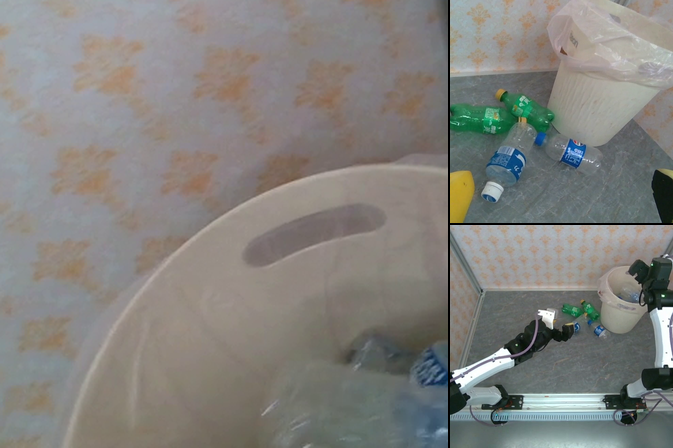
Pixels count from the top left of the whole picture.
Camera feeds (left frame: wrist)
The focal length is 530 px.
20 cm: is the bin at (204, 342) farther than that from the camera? yes
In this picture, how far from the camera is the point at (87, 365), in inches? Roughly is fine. approximately 11 in
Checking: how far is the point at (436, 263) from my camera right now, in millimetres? approximately 317 mm
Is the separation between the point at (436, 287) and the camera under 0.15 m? no
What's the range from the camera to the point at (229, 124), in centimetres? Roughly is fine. approximately 46 cm
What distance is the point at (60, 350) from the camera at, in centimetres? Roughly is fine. approximately 56 cm
